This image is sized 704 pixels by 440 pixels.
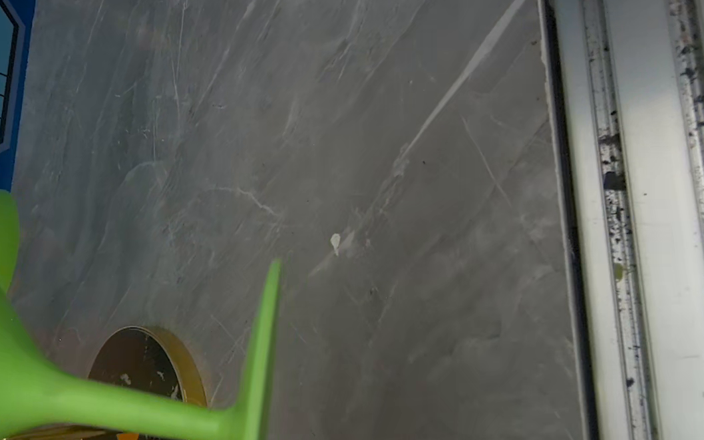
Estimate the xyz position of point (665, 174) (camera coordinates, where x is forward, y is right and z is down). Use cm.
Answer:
(23.9, 12.9, -1.8)

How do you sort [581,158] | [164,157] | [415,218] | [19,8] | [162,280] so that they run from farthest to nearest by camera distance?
[19,8]
[164,157]
[162,280]
[415,218]
[581,158]

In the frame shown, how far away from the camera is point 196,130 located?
0.393 m

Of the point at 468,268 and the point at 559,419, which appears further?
the point at 468,268

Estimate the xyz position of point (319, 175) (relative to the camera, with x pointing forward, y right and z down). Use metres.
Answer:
(0.321, -0.026, -0.029)

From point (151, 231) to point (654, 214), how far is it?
1.174 feet

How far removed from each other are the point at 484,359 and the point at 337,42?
8.51 inches

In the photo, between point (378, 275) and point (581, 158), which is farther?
point (378, 275)

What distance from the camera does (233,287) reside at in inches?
13.31

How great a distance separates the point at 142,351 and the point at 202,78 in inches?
9.40

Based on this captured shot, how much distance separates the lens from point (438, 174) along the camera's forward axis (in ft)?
0.925

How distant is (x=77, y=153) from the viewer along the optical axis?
498 millimetres

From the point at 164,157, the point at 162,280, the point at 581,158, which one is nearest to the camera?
the point at 581,158

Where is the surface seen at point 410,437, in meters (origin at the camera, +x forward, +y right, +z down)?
(0.262, 0.029, 0.112)

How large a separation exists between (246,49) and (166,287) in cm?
20.9

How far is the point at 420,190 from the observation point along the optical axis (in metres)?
0.285

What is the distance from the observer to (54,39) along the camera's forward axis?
59.0 cm

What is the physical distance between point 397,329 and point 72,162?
458mm

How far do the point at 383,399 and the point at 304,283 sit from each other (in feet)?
0.277

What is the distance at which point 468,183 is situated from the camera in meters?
0.273

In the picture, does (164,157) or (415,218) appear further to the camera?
(164,157)

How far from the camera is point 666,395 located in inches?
8.85

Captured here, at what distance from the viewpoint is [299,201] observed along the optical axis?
0.324 metres
